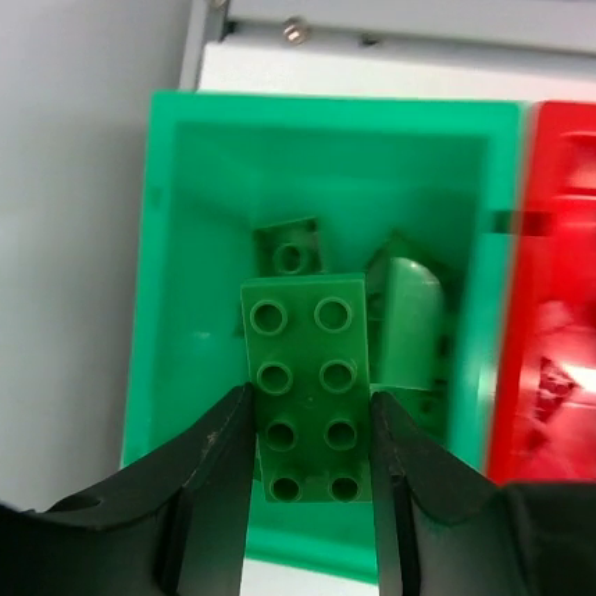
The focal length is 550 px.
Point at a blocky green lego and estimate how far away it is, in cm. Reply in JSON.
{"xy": [306, 323], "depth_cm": 13.6}
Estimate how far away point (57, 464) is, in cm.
32.2
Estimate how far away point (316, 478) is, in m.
0.146
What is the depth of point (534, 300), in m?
0.154
